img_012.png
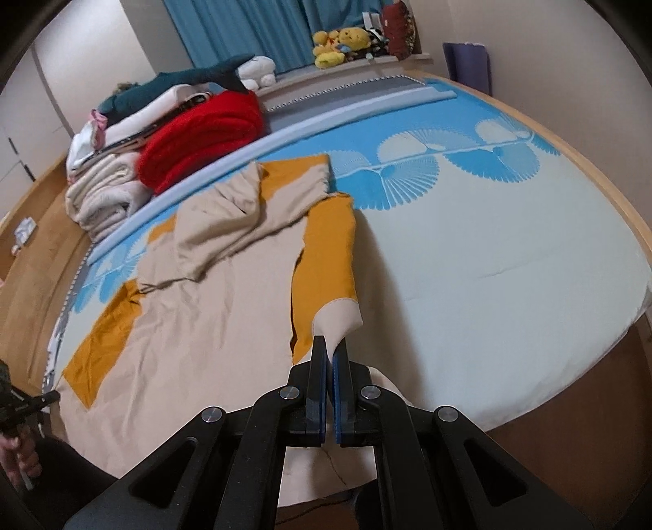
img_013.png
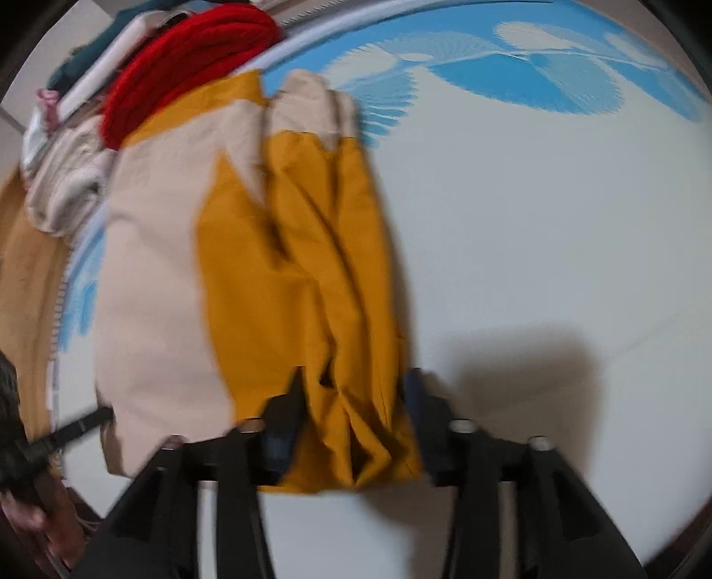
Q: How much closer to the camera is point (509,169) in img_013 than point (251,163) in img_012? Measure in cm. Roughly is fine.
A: 45 cm
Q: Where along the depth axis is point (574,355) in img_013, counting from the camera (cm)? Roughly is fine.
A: about 11 cm
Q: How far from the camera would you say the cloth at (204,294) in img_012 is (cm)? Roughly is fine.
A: about 43 cm
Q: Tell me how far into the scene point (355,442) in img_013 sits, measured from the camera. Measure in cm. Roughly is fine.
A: about 10 cm
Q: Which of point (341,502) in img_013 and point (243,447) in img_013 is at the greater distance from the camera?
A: point (341,502) in img_013
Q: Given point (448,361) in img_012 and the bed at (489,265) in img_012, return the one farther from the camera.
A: the bed at (489,265) in img_012
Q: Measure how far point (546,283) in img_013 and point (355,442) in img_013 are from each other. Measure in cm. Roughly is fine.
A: about 13 cm
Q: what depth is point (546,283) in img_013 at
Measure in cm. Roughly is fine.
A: about 13 cm
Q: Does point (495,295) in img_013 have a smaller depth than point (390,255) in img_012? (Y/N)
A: Y
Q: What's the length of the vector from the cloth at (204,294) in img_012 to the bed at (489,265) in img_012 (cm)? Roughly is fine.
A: about 48 cm
